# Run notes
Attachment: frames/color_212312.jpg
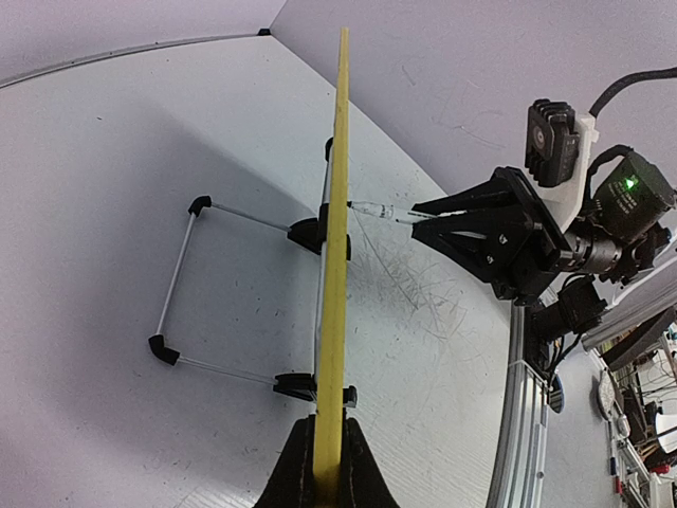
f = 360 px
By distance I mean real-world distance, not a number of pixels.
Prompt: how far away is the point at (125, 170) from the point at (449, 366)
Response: Approximately 41.9 cm

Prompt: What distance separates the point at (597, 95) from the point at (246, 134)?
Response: Approximately 60.7 cm

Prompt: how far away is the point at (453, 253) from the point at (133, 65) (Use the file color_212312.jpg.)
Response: Approximately 43.8 cm

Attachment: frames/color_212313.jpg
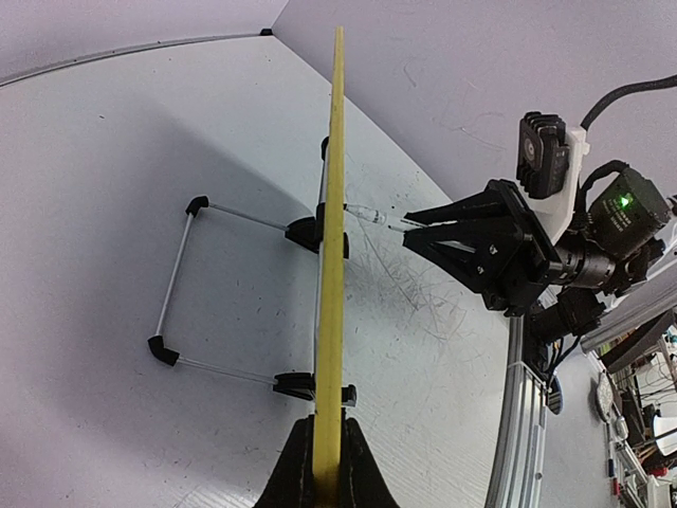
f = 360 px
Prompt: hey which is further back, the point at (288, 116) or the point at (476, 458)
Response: The point at (288, 116)

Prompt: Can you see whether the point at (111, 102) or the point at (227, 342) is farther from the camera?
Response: The point at (111, 102)

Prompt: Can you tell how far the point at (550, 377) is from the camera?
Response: Approximately 50.1 cm

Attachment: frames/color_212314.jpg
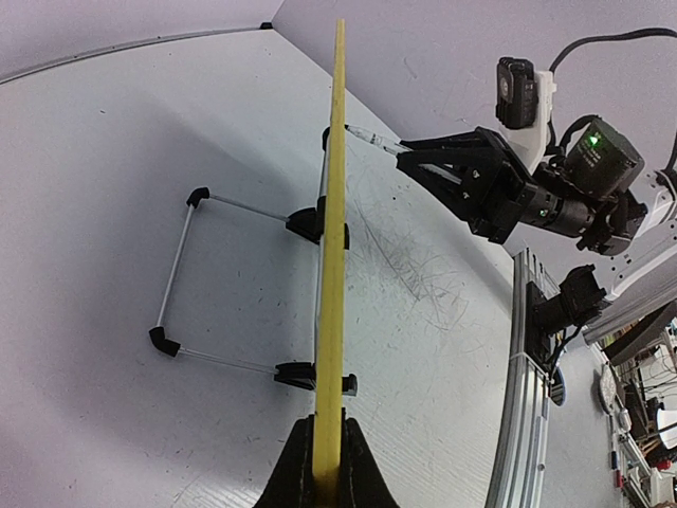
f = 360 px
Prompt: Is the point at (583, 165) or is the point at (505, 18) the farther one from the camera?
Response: The point at (505, 18)

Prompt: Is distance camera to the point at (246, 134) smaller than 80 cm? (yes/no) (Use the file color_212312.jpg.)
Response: Yes

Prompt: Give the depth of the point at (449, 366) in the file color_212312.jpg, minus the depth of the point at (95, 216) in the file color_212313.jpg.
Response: 15.4 cm

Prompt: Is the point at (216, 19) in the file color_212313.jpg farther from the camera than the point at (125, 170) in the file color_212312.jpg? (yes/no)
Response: Yes

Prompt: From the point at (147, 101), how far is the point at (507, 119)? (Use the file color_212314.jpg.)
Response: Approximately 37.1 cm

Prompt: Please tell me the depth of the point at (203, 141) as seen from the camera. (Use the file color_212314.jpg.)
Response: Approximately 37.3 cm

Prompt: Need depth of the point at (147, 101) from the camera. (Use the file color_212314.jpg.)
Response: Approximately 35.6 cm

